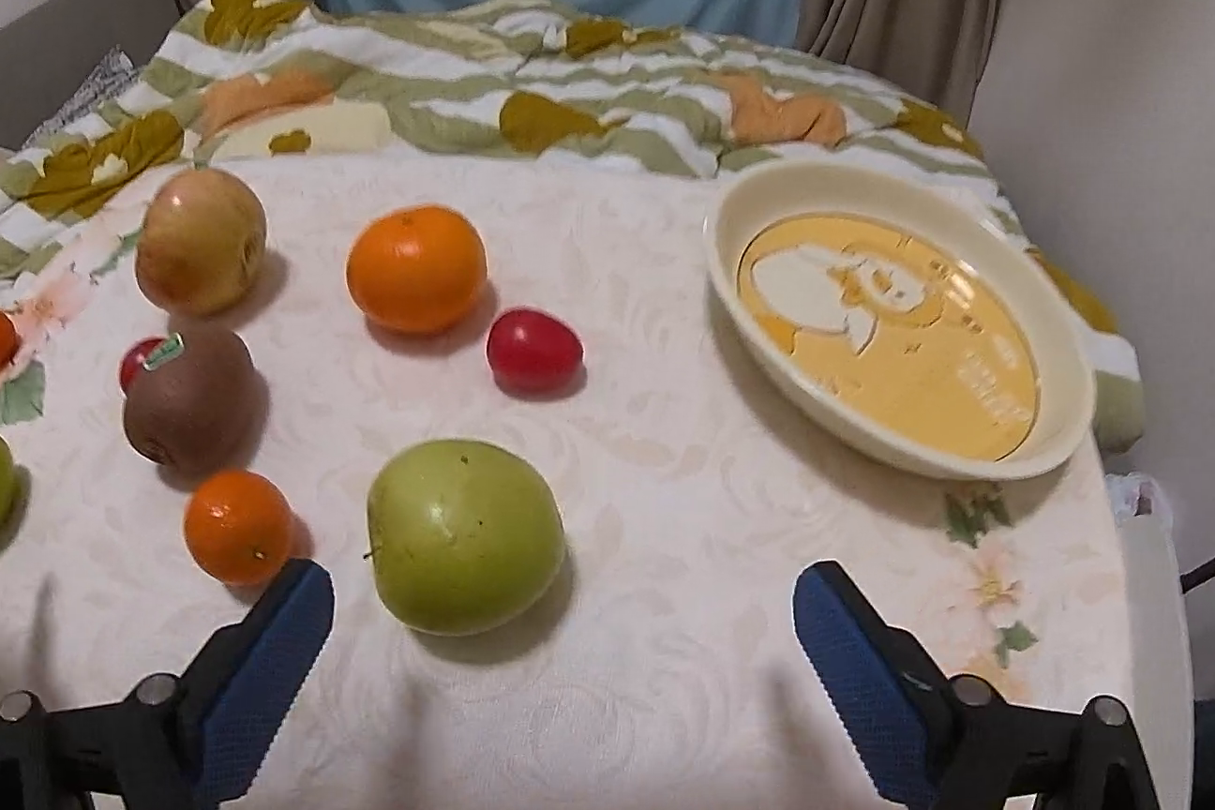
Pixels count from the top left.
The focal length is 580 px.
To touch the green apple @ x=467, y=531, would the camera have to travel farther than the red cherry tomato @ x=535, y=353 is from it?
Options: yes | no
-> no
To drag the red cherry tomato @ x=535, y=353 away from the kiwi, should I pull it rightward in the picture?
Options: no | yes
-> yes
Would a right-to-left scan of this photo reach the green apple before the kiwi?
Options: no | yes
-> yes
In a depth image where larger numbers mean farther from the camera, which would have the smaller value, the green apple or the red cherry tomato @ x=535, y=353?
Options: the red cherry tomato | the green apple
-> the green apple
